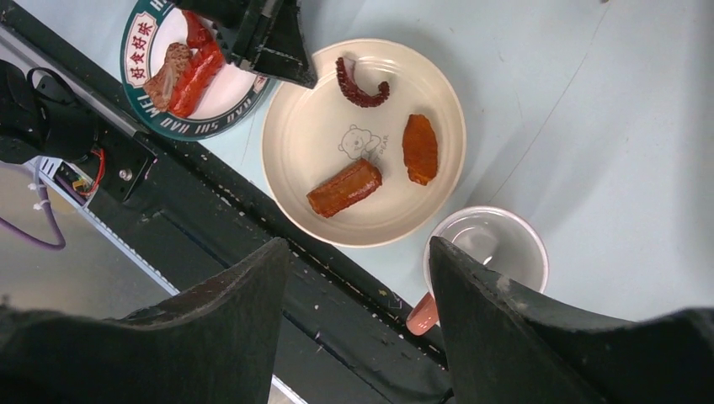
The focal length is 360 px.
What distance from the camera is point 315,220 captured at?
1.213ft

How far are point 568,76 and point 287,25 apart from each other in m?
0.255

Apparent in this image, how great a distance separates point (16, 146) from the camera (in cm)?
33.7

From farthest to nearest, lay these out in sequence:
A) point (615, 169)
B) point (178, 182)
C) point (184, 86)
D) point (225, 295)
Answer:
point (178, 182) → point (184, 86) → point (615, 169) → point (225, 295)

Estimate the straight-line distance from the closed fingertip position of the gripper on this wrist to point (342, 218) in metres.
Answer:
0.218

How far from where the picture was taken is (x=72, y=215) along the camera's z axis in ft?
1.476

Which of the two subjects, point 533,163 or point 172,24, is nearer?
point 533,163

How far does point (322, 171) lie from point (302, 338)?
6.86 inches

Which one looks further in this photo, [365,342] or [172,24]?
[172,24]

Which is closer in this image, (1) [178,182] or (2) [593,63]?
(2) [593,63]

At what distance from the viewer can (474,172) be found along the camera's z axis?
0.342 metres

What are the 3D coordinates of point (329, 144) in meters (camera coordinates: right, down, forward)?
(-0.031, -0.061, 0.375)

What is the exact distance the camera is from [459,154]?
13.16 inches

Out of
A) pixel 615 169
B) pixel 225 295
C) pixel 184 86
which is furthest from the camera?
pixel 184 86

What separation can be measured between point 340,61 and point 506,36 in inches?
6.26

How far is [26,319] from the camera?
3.6cm

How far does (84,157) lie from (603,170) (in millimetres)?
556

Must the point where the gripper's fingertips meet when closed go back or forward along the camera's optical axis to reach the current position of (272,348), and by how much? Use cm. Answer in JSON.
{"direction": "back", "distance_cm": 3.0}

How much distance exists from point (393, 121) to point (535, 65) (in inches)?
5.51

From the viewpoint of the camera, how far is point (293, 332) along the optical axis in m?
0.375

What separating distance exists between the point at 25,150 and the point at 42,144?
0.018m

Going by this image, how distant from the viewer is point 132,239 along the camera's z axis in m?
0.424

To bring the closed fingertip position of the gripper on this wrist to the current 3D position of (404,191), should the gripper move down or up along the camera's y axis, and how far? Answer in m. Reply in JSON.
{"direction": "up", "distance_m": 0.029}

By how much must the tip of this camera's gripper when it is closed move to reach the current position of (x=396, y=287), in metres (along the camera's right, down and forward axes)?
(0.036, 0.066, 0.209)

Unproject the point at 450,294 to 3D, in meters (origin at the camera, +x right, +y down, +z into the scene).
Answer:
(0.028, 0.029, 0.114)

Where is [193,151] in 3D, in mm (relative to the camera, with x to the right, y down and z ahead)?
(-197, -61, 427)

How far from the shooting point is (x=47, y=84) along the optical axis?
453mm
